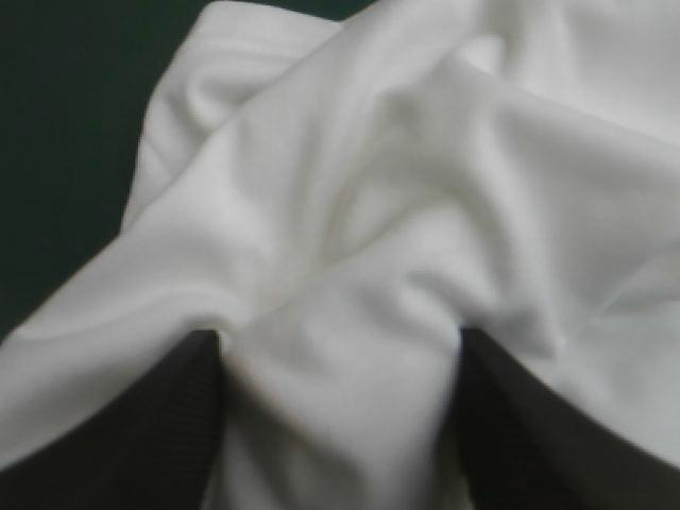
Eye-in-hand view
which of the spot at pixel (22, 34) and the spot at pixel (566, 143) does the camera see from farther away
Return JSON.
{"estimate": "spot at pixel (22, 34)"}

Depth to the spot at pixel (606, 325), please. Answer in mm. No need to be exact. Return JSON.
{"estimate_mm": 127}

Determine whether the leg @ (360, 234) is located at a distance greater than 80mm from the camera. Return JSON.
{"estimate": null}

